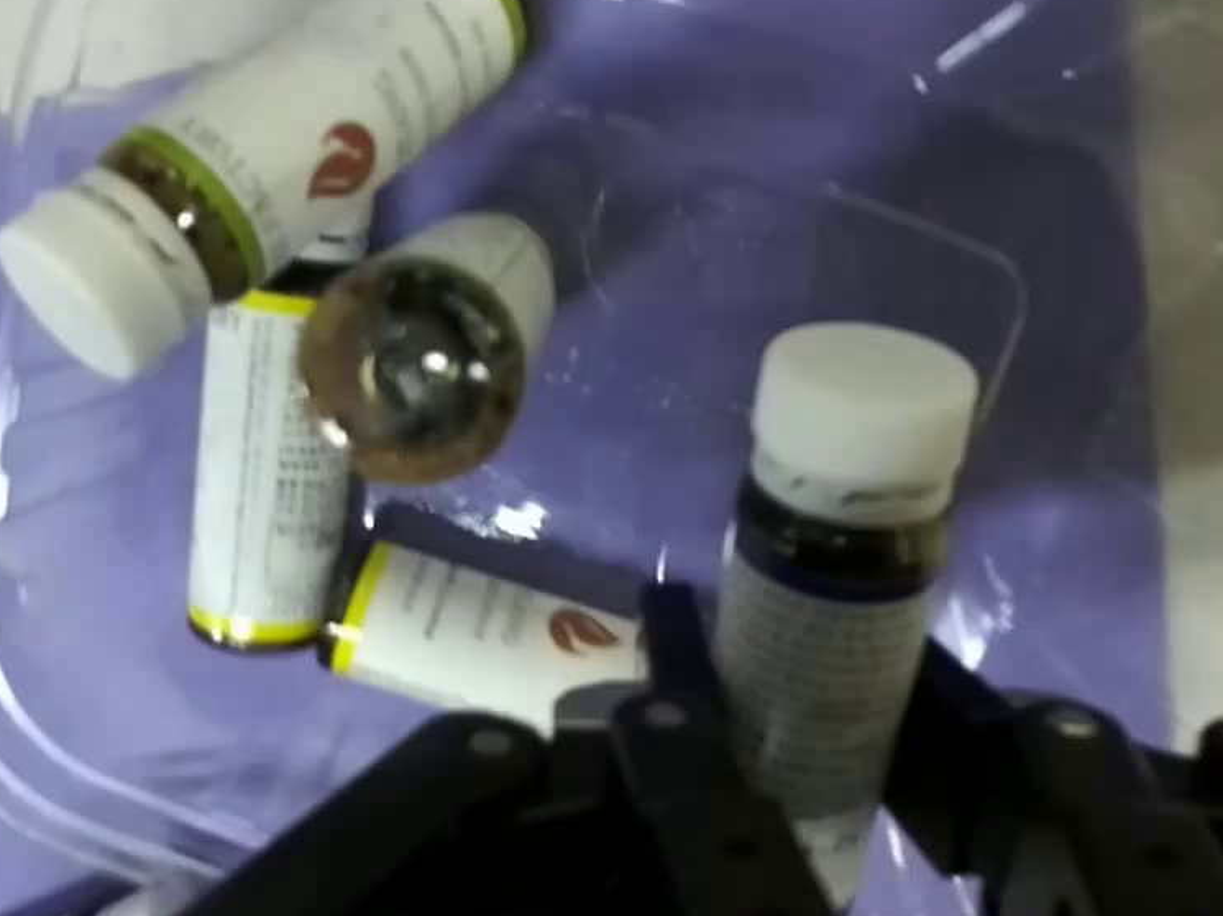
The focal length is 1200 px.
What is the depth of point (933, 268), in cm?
19.5
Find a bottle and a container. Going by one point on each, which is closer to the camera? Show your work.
Bottle: pixel (862, 414), depth ≈ 12.0 cm
Container: pixel (1169, 163), depth ≈ 18.8 cm
Depths: 12.0 < 18.8
Answer: bottle
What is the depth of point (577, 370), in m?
0.203
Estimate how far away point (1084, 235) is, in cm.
19.3
